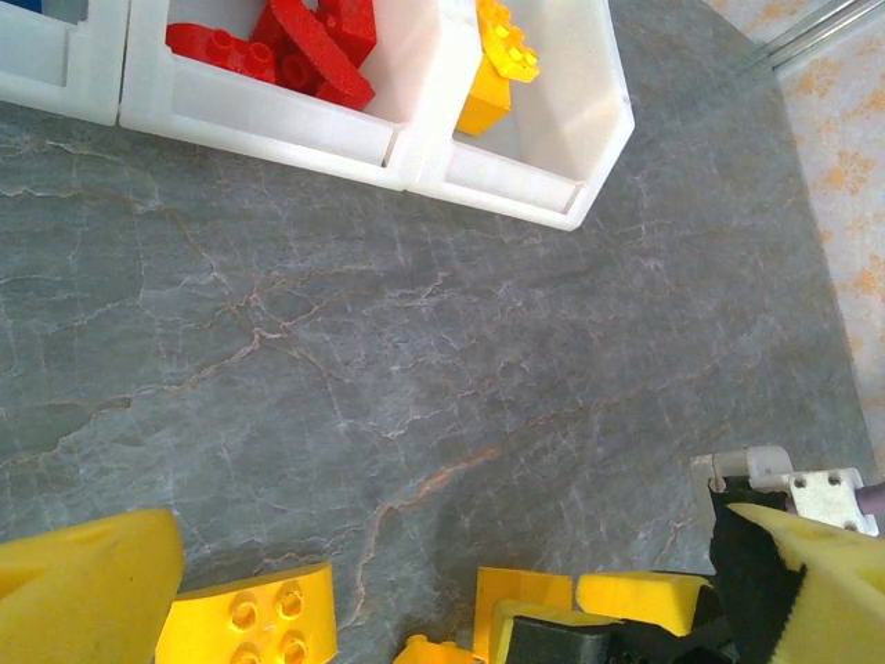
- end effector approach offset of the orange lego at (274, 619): 0.055 m
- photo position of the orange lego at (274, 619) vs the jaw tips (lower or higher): lower
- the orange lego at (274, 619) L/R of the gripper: left
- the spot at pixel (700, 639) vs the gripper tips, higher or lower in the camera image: lower
